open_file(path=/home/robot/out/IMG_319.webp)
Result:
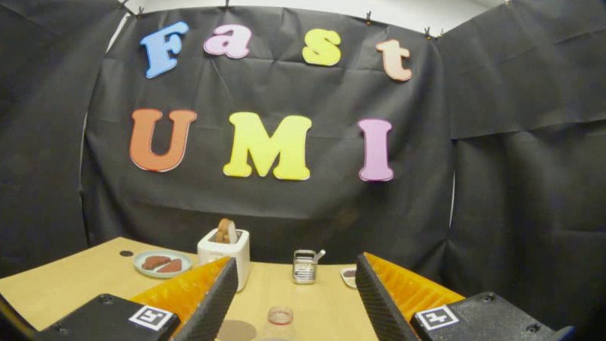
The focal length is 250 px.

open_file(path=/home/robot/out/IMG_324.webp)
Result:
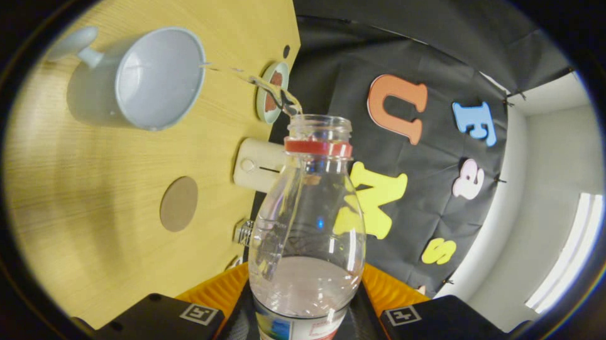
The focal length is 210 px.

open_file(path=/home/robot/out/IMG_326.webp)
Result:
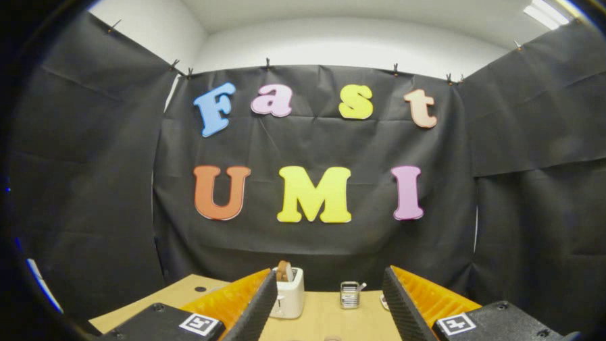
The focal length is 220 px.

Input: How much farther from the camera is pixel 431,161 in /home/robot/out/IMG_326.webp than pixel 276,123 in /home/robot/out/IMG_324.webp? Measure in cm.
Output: 22.1 centimeters
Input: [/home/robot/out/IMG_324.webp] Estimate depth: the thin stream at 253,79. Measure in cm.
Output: Approx. 44.8 centimeters
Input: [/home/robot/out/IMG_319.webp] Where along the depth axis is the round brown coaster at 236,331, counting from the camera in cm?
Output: Approx. 41.6 centimeters
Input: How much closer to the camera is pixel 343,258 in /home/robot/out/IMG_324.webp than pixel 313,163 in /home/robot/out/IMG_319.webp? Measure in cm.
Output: 90.1 centimeters
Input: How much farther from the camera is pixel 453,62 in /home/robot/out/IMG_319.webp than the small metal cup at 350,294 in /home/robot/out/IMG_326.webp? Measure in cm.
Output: 35.2 centimeters
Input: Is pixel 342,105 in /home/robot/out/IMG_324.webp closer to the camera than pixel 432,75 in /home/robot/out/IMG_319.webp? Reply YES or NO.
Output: YES
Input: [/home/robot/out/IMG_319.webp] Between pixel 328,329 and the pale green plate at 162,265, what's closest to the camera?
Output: Pixel 328,329
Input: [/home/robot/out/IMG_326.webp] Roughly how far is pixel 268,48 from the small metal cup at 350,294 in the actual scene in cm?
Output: Approx. 180.7 centimeters
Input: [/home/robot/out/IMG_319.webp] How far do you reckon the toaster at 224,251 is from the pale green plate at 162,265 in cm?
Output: Approx. 28.9 centimeters
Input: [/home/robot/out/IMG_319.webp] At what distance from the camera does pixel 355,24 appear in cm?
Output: Approx. 111.4 centimeters
